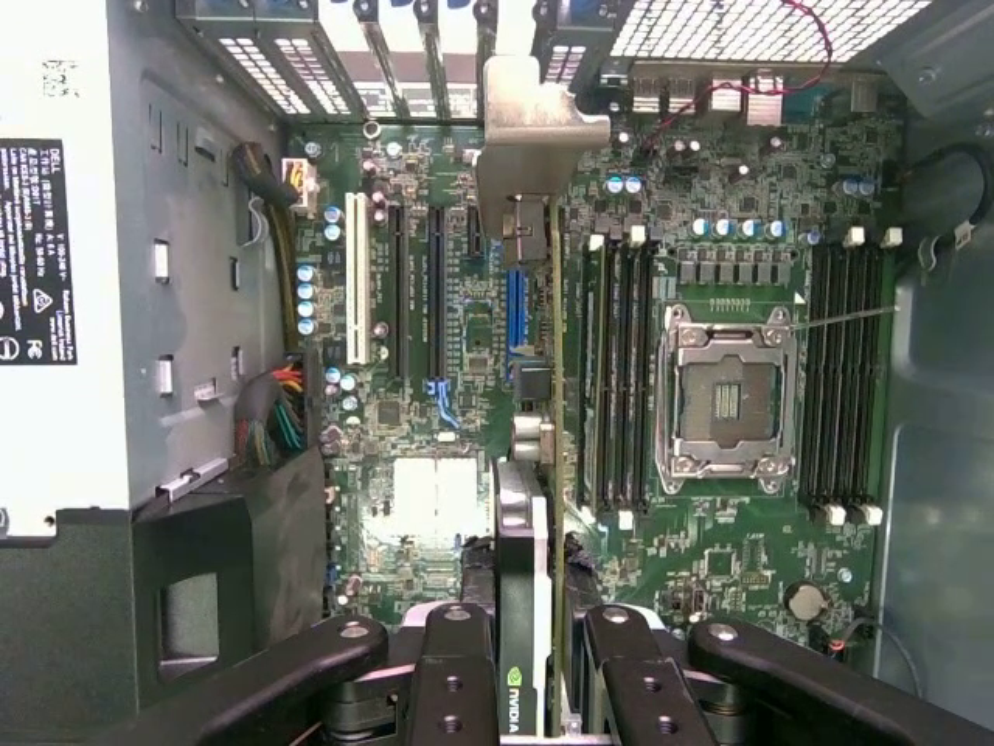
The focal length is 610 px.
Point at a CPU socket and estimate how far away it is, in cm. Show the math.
Pixel: (726, 376)
Opposite edges: (726, 324), (726, 477)
Span in the image = 477 - 324 = 153 px
Actual span ≈ 8.3 cm
Distance = focal length · actual span / span in the image = 610 · 8.3 / 153 = 33.1 cm
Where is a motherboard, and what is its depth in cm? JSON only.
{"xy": [730, 264], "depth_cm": 32.2}
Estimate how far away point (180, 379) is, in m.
0.21
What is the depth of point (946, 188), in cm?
29.4
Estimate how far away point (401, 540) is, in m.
0.33
